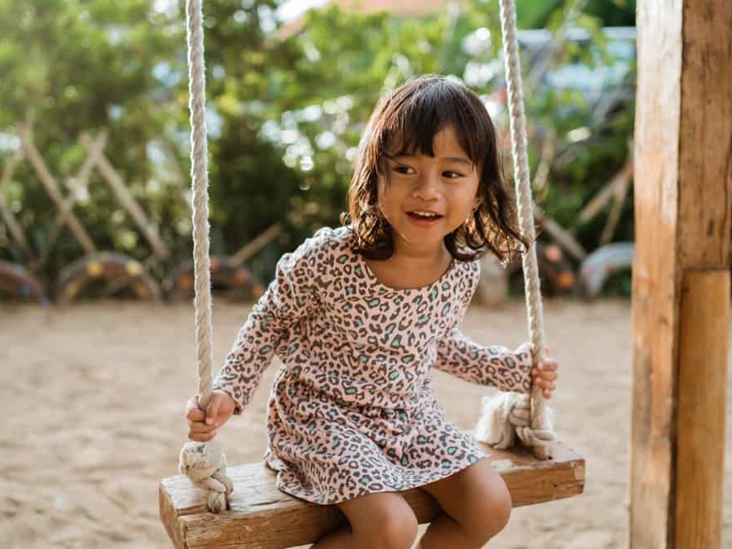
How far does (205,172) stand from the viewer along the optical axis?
1344 millimetres

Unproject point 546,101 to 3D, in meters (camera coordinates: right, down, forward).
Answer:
(1.51, -1.45, 6.63)

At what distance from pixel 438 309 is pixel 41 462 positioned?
72.2 inches

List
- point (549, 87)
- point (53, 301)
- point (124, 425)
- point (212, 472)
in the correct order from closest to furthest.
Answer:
1. point (212, 472)
2. point (124, 425)
3. point (53, 301)
4. point (549, 87)

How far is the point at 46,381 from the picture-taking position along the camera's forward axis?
3796mm

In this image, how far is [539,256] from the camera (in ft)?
20.6

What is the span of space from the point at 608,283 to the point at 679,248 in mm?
5160

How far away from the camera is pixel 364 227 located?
5.00 feet

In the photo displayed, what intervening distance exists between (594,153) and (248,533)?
619 centimetres

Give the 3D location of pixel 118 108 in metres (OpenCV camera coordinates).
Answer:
(-1.91, -1.28, 6.03)

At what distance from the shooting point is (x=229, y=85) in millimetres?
6139

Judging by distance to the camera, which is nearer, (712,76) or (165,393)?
(712,76)

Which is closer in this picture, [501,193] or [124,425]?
[501,193]

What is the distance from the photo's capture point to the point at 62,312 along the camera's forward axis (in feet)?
17.6

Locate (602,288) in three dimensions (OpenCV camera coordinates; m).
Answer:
(1.95, 0.12, 6.54)

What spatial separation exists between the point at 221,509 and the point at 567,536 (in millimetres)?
1295

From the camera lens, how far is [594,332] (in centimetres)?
515

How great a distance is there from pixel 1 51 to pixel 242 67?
176cm

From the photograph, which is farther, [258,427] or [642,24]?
[258,427]

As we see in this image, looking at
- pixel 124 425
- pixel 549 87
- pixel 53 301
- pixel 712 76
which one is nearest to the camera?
pixel 712 76

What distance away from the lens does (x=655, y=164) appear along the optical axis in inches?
67.4

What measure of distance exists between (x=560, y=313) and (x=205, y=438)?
471cm

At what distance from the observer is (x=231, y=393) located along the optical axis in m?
1.49
